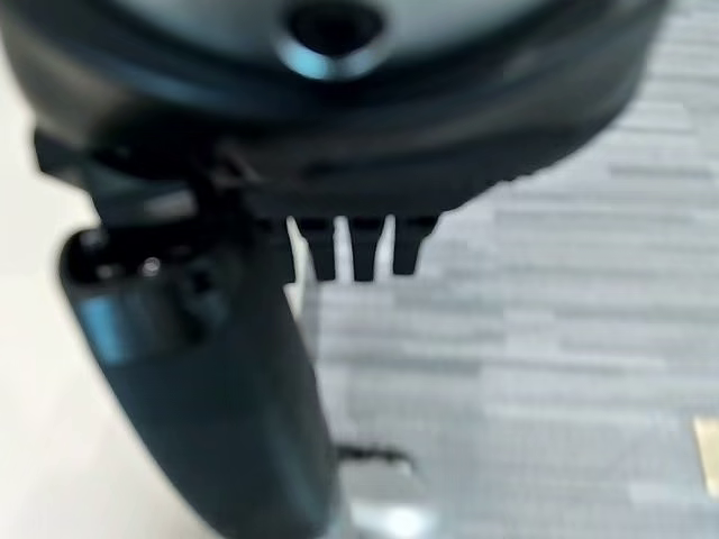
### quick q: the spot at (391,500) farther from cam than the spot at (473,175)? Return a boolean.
true

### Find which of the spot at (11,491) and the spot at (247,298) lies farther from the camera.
the spot at (11,491)

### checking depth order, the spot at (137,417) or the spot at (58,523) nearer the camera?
the spot at (137,417)

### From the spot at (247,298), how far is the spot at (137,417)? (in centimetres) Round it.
3 centimeters

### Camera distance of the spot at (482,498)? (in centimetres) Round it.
54 centimeters

